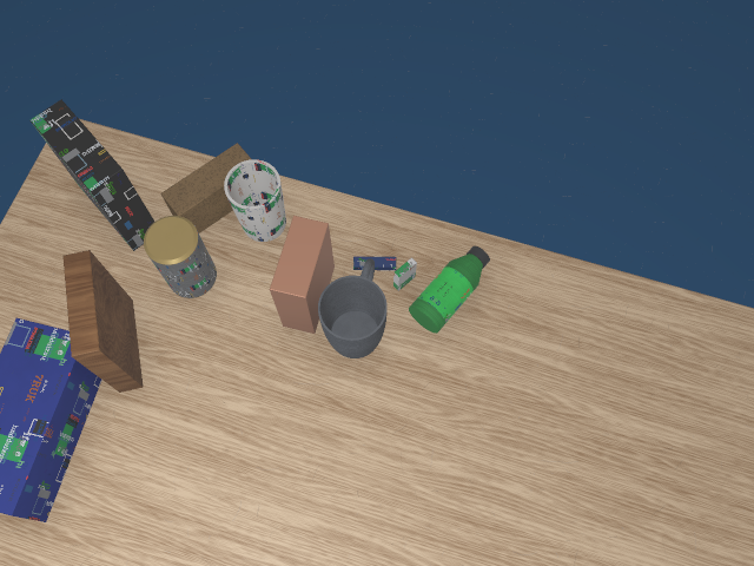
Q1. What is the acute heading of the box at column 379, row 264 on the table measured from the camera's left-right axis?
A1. 1°.

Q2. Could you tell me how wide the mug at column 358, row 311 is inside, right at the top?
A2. 7.8 centimeters.

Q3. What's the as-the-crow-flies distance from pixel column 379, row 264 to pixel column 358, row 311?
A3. 7.1 centimeters.

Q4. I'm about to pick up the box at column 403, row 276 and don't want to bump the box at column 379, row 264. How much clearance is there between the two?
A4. 1.4 centimeters.

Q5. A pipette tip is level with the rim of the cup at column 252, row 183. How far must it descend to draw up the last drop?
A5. 10.4 centimeters.

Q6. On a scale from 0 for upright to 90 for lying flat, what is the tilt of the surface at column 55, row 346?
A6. 90°.

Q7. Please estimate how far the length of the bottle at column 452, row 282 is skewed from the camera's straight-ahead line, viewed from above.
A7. 41°.

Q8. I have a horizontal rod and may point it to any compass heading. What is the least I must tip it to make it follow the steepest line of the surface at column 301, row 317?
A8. 90°.

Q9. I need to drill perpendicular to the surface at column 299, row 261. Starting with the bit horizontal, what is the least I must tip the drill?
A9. 90°.

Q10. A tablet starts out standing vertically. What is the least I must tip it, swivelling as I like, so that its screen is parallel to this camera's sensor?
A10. 68°.

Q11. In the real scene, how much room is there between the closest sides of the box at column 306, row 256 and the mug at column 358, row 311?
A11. 1.0 centimeters.

